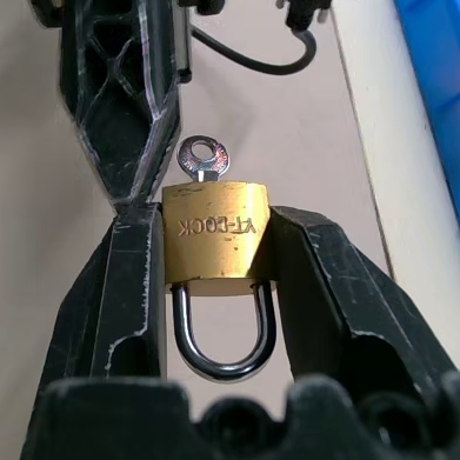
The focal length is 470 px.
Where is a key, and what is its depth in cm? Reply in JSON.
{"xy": [201, 158], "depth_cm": 11.8}
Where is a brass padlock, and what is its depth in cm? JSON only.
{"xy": [213, 227], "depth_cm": 10.0}
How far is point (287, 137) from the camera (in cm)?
30.4
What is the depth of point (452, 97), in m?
0.415
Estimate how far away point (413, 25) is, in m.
0.465
